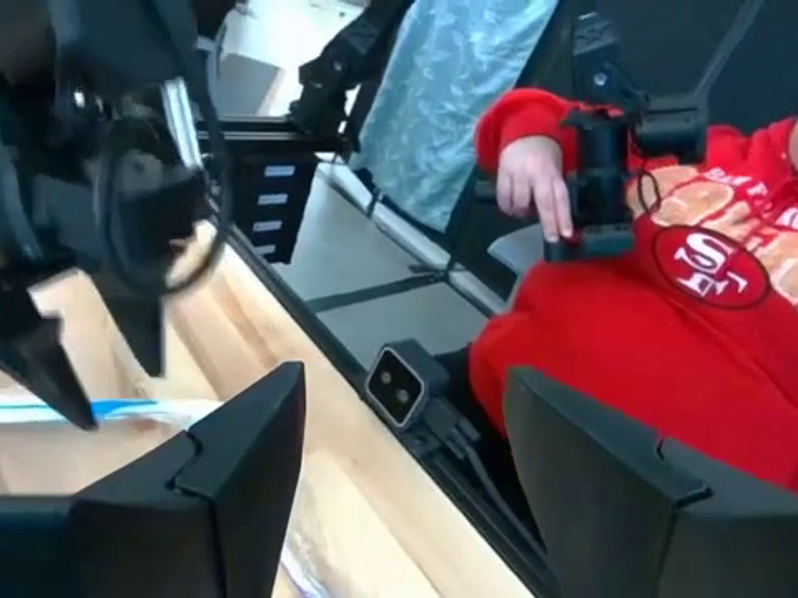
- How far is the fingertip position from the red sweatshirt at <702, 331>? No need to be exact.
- 41 cm
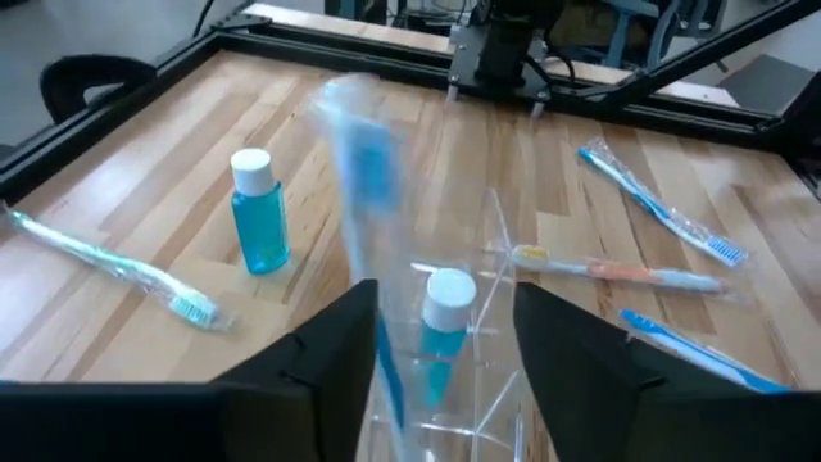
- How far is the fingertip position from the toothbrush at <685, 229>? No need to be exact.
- 36 cm
